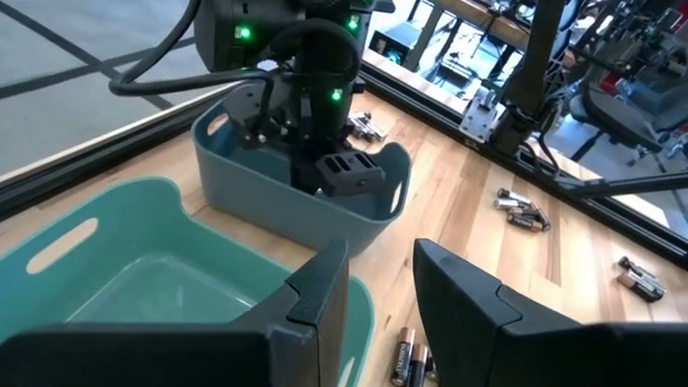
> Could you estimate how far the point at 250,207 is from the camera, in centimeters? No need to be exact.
35 centimeters.
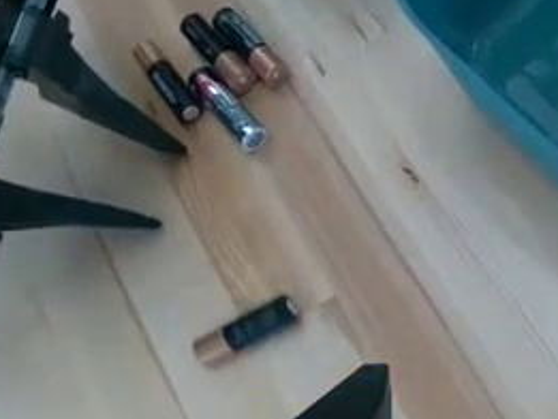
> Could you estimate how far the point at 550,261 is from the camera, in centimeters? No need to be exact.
28 centimeters.
